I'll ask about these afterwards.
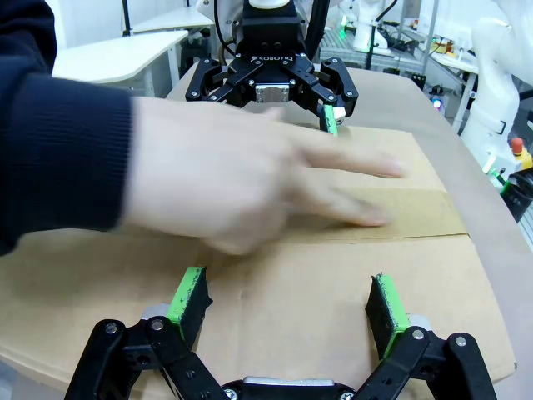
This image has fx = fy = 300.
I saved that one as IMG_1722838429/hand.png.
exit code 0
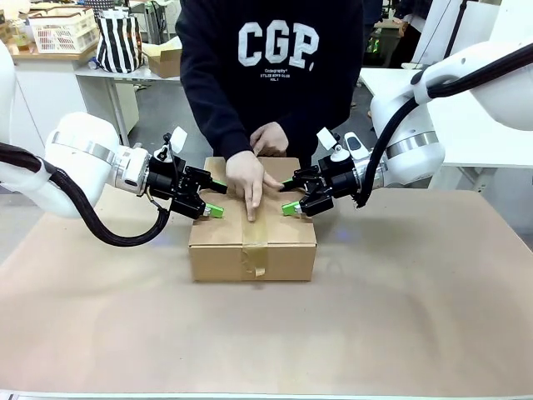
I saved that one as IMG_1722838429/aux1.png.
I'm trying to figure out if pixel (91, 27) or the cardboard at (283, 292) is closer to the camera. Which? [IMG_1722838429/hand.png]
the cardboard at (283, 292)
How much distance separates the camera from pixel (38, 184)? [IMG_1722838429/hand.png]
9.9 centimetres
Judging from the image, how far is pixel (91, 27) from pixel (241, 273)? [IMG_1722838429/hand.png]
191.1 centimetres
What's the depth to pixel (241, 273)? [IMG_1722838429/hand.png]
15.5 centimetres
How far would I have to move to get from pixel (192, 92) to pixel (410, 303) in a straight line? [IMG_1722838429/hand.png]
23.1 centimetres
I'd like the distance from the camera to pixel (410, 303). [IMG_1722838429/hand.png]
13.9 centimetres
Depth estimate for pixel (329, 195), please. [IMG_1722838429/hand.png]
17.1 centimetres
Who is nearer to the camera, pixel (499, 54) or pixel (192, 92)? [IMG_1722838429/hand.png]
pixel (192, 92)
